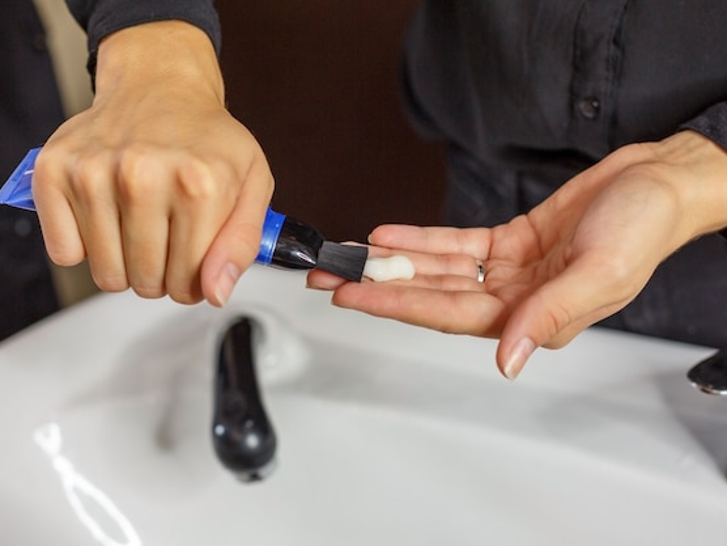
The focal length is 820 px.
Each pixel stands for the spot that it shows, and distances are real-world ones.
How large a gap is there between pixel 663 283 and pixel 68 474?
397 millimetres

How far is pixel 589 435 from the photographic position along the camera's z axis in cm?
45

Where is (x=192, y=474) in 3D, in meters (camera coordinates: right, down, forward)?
(-0.10, 0.12, 0.48)

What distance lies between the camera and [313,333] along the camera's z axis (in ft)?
1.70

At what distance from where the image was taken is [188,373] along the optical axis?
20.4 inches

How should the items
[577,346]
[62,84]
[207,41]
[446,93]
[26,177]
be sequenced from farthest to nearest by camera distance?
[62,84]
[446,93]
[577,346]
[207,41]
[26,177]

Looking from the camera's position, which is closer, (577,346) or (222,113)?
(222,113)

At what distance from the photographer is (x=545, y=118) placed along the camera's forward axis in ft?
1.66

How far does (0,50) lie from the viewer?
0.70m

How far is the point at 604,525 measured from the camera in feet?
1.41

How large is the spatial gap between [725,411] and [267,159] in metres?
0.28

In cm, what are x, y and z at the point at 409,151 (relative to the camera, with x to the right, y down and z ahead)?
(4, -10, 67)

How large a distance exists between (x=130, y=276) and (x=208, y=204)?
0.06 m

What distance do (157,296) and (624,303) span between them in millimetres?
203

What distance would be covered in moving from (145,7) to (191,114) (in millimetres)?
92

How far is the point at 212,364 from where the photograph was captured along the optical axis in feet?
1.70

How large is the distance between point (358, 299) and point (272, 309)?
18 centimetres

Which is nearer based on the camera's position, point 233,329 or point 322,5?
point 233,329

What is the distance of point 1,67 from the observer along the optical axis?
0.70m

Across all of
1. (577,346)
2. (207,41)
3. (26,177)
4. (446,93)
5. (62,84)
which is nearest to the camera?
(26,177)

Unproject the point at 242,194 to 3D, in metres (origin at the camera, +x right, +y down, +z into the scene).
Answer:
(-0.05, -0.03, 0.33)

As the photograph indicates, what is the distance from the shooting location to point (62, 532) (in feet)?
1.43
